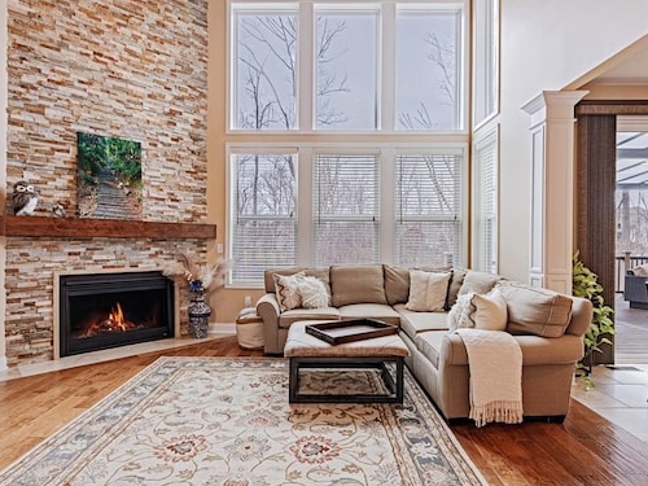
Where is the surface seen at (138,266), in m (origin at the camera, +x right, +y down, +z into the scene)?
(-2.18, 0.28, 5.40)

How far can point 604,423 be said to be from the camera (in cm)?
300

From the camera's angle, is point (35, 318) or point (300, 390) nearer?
point (300, 390)

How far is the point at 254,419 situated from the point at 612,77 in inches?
172

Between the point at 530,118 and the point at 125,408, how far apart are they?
13.5 ft

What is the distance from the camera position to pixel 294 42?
20.0 ft

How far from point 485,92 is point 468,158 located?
848 millimetres

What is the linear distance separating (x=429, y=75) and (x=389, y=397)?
4513mm

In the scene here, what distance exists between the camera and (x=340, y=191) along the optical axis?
6.04 metres

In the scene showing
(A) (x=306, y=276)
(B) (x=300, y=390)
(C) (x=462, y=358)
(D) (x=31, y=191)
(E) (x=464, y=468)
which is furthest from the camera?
(A) (x=306, y=276)

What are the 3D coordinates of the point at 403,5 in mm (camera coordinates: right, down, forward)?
(1070, -3157, 5977)

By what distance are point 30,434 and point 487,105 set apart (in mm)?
5412

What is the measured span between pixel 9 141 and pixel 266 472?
4.05 m

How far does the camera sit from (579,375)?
3975mm

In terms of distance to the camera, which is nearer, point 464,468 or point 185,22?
point 464,468

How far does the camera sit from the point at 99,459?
8.36 ft

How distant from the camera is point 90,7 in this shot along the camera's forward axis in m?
5.06

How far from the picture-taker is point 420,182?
601cm

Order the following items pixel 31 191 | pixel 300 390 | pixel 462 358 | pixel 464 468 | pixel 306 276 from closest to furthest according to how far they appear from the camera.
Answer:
pixel 464 468, pixel 462 358, pixel 300 390, pixel 31 191, pixel 306 276

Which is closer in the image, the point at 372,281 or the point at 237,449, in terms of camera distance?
the point at 237,449

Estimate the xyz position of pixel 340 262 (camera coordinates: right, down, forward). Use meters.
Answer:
(0.23, 0.26, 6.03)

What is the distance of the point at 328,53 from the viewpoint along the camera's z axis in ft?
20.1

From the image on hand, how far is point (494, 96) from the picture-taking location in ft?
16.5
